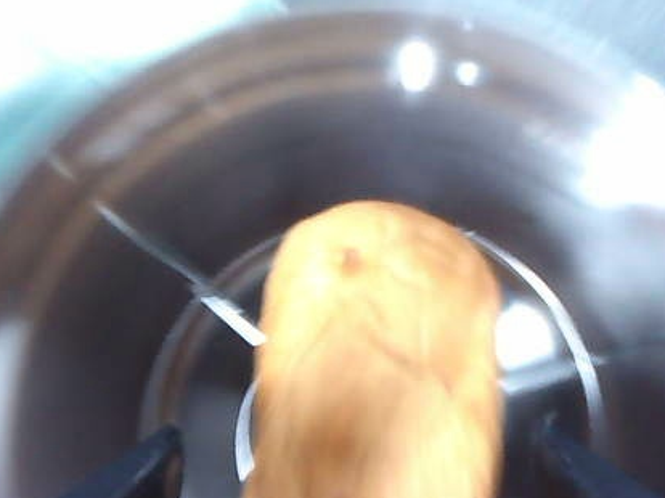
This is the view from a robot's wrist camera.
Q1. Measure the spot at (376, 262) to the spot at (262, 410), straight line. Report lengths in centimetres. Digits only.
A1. 3.3

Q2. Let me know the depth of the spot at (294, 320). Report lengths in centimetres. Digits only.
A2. 12.8

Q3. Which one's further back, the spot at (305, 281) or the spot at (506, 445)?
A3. spot at (506, 445)

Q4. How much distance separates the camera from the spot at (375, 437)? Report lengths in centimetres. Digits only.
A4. 12.0

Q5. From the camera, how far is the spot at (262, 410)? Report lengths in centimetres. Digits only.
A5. 12.8

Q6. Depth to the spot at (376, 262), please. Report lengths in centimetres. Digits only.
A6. 12.8

